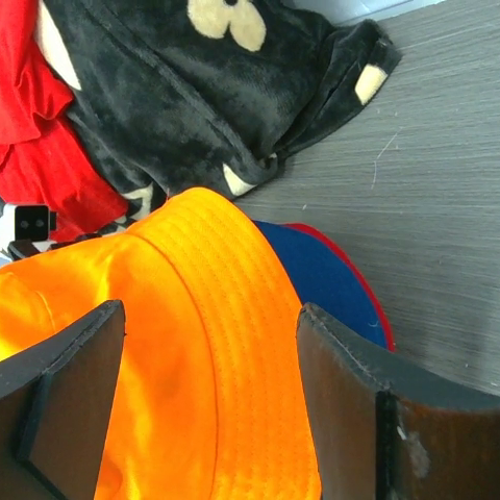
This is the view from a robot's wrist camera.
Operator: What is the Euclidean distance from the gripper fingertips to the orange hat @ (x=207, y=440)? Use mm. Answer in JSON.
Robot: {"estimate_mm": 85}
